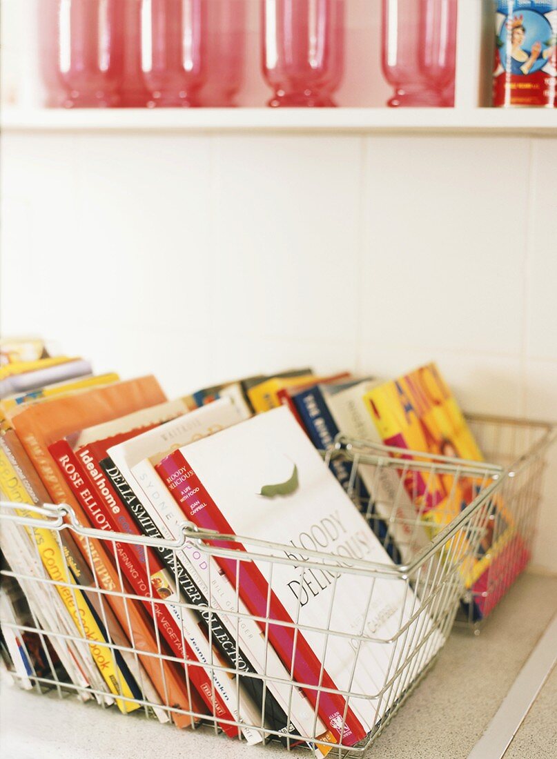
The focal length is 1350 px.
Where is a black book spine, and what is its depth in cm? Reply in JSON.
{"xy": [203, 608], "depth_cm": 96.7}
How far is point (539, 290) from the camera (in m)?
1.28
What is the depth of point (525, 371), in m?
1.30
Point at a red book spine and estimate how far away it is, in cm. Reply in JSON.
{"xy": [135, 569], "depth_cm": 101.0}
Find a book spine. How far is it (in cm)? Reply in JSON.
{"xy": [112, 583], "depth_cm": 102.3}
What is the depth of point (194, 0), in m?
1.24
